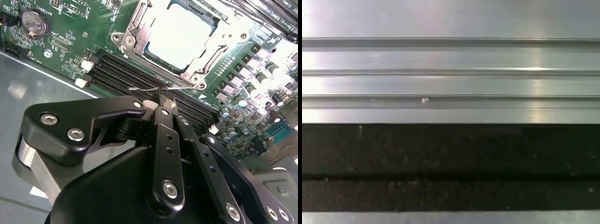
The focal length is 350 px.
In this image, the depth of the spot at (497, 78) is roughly 24.8 centimeters.
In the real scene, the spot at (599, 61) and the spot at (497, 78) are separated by 7.2 centimeters, point to point.
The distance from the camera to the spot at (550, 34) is 25.6 centimeters.
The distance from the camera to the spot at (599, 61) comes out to 25.7 centimeters.
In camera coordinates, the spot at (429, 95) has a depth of 24.0 centimeters.
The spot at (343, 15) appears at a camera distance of 24.4 centimeters.
